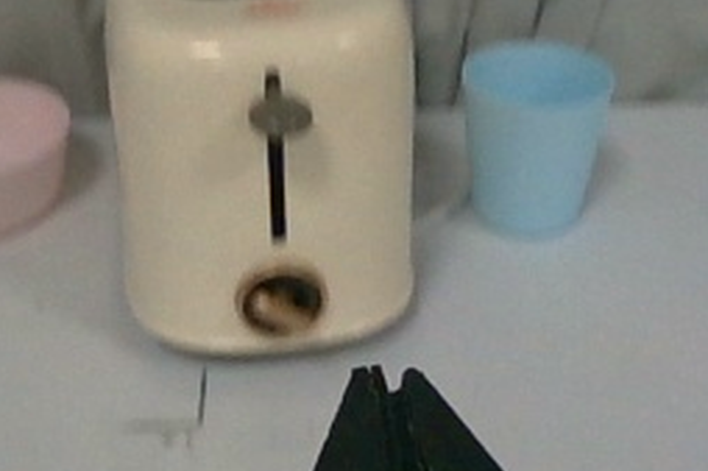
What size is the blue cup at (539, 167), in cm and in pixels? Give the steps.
Real size ≈ 10.5 cm
Edge pixels: (539, 43), (539, 235)
Apparent size = 235 - 43 = 192 px
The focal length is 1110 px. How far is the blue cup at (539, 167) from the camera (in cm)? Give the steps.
Distance from the camera = focal length × real size / apparent size = 1110 × 10.5 / 192 = 60.7 cm
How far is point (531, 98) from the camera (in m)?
0.610
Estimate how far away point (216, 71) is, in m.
0.434
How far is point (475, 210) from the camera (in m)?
0.609
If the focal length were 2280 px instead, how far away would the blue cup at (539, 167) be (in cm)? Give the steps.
Distance from the camera = focal length × real size / apparent size = 2280 × 10.5 / 192 = 124.7 cm
